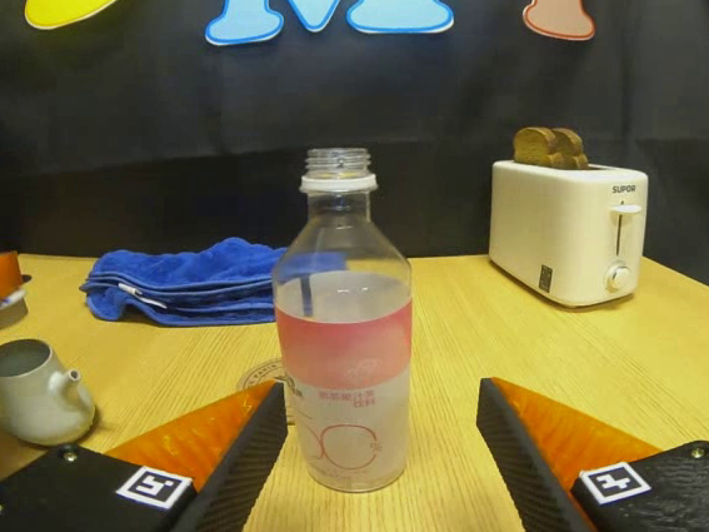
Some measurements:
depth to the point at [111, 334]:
373mm
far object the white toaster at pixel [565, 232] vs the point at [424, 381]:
the white toaster at pixel [565, 232]
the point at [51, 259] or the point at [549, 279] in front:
the point at [549, 279]
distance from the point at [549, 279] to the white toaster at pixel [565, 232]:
64mm
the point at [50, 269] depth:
577mm
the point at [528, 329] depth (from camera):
354mm
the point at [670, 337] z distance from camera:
287mm
